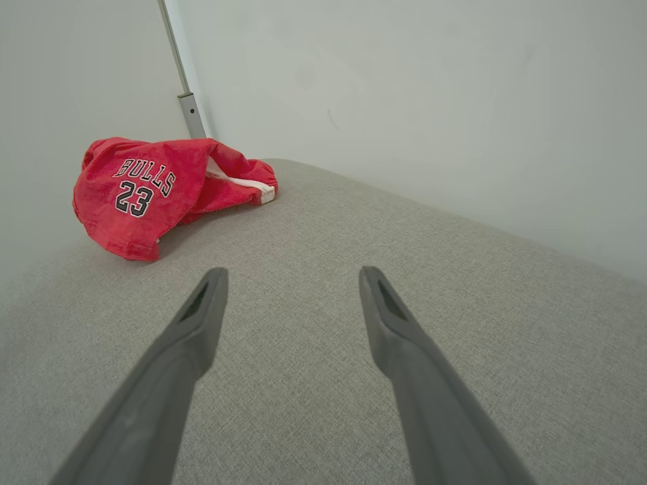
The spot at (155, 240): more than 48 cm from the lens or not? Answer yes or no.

No

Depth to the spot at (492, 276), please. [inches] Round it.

~11 in

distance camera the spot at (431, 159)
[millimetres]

~506 mm

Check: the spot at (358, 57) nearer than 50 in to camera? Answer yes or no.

Yes

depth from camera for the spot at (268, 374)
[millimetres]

~213 mm

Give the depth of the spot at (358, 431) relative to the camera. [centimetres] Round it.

~18 cm

